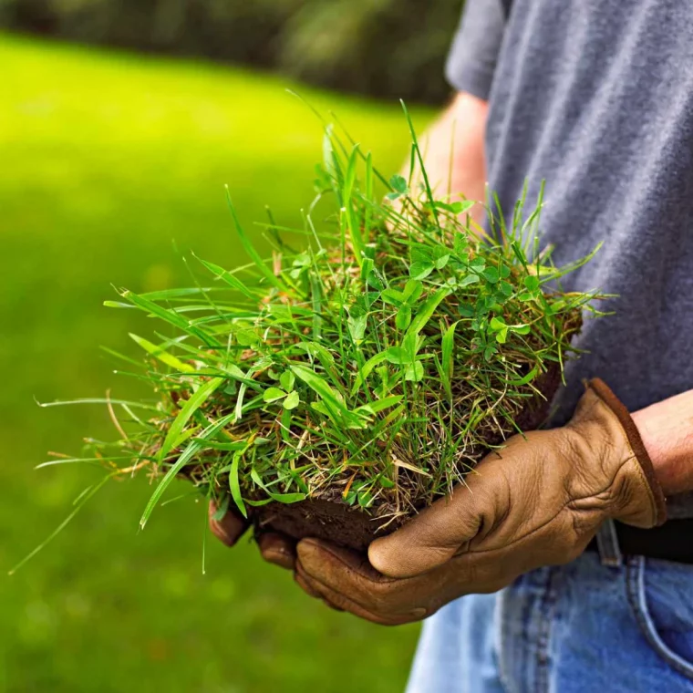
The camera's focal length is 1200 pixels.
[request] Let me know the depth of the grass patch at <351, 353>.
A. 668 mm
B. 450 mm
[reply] A
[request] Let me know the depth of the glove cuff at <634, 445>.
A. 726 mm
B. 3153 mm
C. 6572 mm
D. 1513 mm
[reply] A
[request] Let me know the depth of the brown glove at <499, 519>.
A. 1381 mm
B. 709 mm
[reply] B
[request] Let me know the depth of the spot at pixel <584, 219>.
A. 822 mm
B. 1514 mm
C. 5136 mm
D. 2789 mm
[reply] A
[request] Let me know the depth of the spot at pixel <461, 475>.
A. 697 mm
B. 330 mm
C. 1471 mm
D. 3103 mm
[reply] A
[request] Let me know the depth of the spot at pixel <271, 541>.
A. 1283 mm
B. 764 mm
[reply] B
